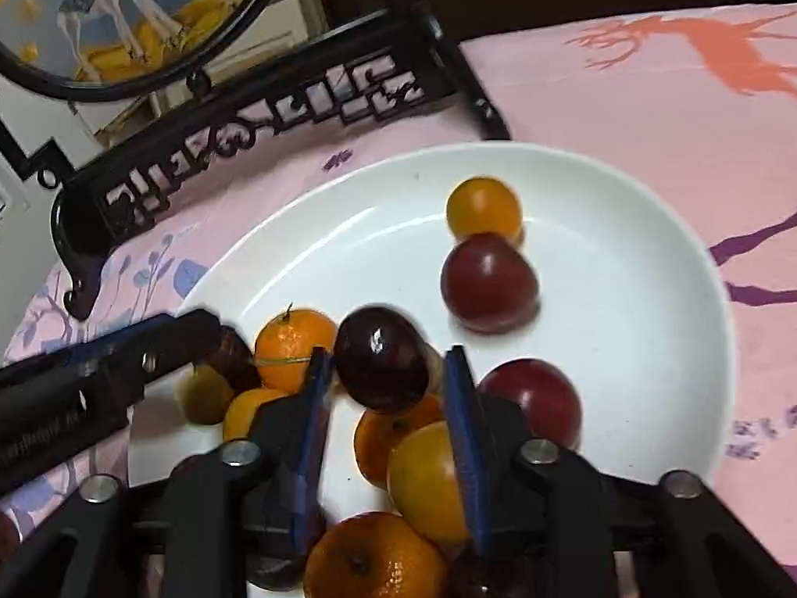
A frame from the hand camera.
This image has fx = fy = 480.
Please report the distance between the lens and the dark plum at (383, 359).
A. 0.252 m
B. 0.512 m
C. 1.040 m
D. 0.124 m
D
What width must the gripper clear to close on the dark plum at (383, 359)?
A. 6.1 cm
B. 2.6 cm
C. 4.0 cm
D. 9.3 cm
B
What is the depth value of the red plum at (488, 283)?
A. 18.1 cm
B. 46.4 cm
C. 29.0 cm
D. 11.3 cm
A
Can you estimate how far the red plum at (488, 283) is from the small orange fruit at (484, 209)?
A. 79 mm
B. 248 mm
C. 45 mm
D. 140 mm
C
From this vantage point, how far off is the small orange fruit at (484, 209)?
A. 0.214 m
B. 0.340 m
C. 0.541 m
A
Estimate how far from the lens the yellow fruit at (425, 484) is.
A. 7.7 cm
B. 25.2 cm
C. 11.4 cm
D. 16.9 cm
C
